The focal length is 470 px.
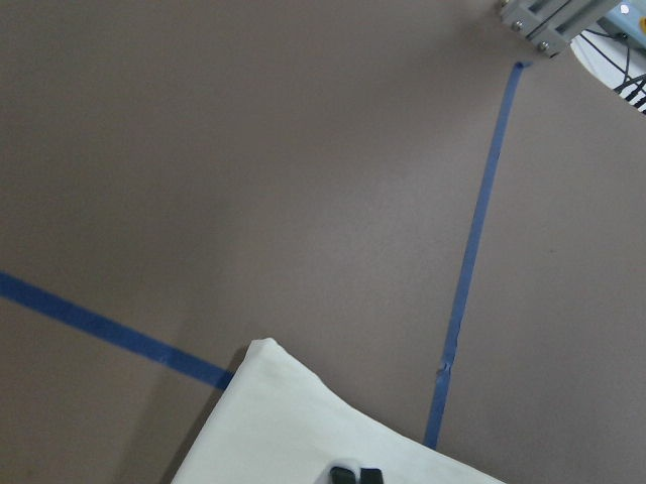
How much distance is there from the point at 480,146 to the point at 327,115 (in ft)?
0.442

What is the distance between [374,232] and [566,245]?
181 millimetres

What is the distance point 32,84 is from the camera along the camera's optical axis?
25.3 centimetres

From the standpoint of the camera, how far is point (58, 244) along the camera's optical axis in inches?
9.29

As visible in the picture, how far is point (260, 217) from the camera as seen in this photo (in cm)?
28.5

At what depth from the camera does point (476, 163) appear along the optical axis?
37.1 cm

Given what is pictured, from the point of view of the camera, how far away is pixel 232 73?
0.305 m

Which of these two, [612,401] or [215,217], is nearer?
[215,217]

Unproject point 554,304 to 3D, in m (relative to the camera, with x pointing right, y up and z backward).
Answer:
(0.179, -0.046, -0.363)

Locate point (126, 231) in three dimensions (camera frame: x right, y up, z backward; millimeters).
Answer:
(-105, 7, -251)

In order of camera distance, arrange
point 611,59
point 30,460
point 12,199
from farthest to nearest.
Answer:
point 611,59 → point 12,199 → point 30,460

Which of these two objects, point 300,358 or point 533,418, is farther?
point 533,418

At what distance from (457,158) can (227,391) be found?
241mm

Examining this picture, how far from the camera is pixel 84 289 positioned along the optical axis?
0.235 m

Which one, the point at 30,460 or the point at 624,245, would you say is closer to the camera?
the point at 30,460

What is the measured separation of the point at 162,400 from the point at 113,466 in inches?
1.37

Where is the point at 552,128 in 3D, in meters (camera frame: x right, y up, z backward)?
(0.206, 0.105, -0.421)

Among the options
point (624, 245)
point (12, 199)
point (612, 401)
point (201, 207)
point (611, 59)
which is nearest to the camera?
point (12, 199)

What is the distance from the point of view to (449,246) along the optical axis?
13.29 inches

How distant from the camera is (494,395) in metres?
0.317

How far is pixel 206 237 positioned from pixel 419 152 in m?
0.173

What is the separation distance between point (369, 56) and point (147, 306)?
24.3cm

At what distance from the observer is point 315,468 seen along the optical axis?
0.255 metres
